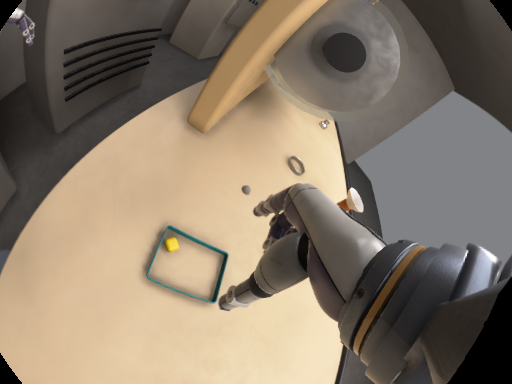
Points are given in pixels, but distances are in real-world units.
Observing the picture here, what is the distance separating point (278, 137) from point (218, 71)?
0.47 metres

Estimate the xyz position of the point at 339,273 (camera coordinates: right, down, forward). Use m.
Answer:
(0.035, 0.034, 0.065)

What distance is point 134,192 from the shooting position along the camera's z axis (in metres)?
0.34

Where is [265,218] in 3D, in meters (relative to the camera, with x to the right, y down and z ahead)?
(0.028, 0.078, 0.532)

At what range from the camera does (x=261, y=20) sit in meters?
0.27

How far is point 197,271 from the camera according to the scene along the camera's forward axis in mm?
347

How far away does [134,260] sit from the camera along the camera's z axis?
279 millimetres

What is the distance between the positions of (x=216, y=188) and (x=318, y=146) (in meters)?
0.82

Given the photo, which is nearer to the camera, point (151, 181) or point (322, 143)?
point (151, 181)

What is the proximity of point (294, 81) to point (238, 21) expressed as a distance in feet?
9.66

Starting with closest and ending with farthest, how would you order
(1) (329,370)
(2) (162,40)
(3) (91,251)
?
(3) (91,251) → (1) (329,370) → (2) (162,40)

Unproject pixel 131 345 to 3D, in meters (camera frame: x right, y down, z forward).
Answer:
(-0.227, 0.279, 0.190)

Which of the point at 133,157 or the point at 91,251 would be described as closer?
the point at 91,251

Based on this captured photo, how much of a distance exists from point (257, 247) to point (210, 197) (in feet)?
0.59

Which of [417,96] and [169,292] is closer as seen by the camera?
[169,292]

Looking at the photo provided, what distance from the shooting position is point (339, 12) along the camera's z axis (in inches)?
11.94

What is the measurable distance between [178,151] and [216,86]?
0.657 ft

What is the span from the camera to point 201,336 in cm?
27.7

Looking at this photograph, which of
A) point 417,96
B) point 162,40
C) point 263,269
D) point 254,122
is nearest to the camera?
point 263,269

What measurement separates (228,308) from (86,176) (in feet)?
1.29

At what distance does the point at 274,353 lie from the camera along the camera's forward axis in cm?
33.4

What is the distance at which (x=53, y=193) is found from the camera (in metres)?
0.21

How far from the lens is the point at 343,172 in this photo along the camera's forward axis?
1.15 metres
